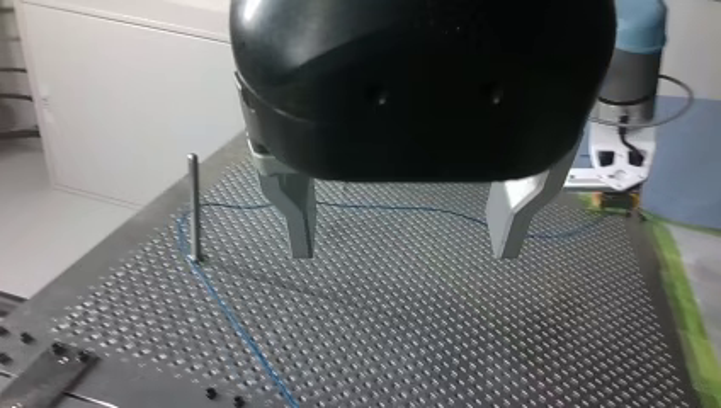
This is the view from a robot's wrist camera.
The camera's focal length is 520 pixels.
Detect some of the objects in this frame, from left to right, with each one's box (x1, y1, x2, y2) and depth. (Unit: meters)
metal bracket: [0, 343, 99, 408]; 0.517 m
white cabinet: [22, 3, 243, 206]; 1.720 m
metal post: [187, 153, 202, 262]; 0.620 m

